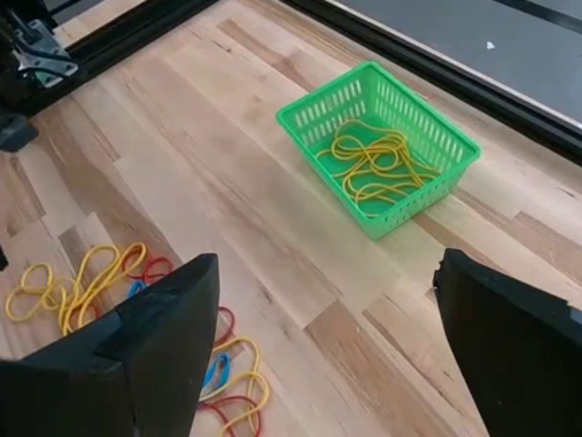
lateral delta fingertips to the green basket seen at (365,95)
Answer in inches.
Right 2.5 inches
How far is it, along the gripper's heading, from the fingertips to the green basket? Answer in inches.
13.9 inches
